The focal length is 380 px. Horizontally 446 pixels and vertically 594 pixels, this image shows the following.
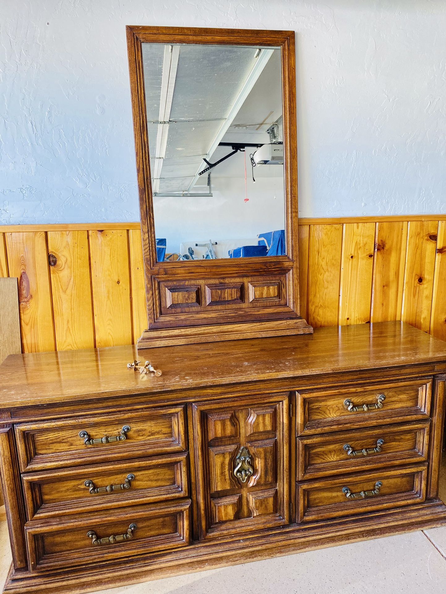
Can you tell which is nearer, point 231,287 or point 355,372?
point 355,372

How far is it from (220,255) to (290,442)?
794 millimetres

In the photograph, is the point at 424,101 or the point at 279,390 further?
the point at 424,101

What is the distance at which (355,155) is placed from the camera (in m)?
1.78

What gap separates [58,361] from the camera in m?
1.53

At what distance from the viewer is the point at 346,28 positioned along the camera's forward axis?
1.68m

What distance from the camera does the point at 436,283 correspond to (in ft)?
6.40

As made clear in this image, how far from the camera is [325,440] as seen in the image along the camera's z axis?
4.69 ft

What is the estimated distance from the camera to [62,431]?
4.14ft

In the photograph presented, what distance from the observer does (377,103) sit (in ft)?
5.77

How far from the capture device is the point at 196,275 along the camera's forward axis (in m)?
1.64

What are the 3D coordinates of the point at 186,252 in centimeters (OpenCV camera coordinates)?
(-15, -19, 162)

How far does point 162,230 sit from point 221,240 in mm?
251

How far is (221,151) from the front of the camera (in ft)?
5.21

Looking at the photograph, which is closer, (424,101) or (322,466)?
(322,466)

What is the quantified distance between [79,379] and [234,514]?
0.76m

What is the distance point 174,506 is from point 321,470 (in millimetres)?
558

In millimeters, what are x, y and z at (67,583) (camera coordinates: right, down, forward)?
(-526, 974, 1304)

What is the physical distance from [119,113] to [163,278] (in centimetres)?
70

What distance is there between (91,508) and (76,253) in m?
0.97

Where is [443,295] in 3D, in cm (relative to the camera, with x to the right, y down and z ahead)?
(113, -1, 197)
